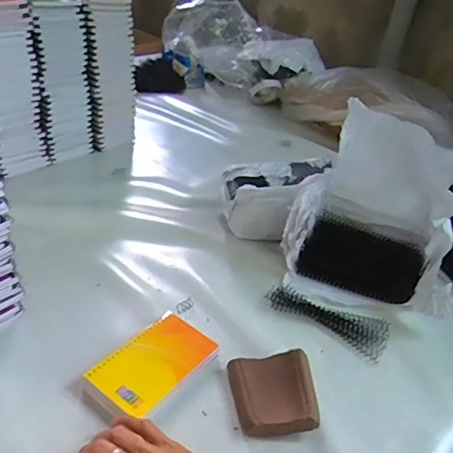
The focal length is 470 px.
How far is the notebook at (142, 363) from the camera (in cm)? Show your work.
Opposite edges: (103, 408), (192, 325)
Real size: about 13.2 cm
Size in the image = sqrt((192 - 103)^2 + (408 - 325)^2) = 122 px
Distance = focal length * real size / size in the image = 470 * 13.2 / 122 = 50.9 cm
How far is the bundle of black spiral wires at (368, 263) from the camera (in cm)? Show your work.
Opposite edges: (303, 241), (421, 274)
Real size: about 17.9 cm
Size in the image = sqrt((421 - 303)^2 + (274 - 241)^2) = 123 px
Distance = focal length * real size / size in the image = 470 * 17.9 / 123 = 68.4 cm
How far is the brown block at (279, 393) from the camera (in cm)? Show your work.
Opposite edges: (266, 357), (280, 436)
Real size: about 8.5 cm
Size in the image = sqrt((280 - 266)^2 + (436 - 357)^2) = 80 px
Distance = focal length * real size / size in the image = 470 * 8.5 / 80 = 49.9 cm
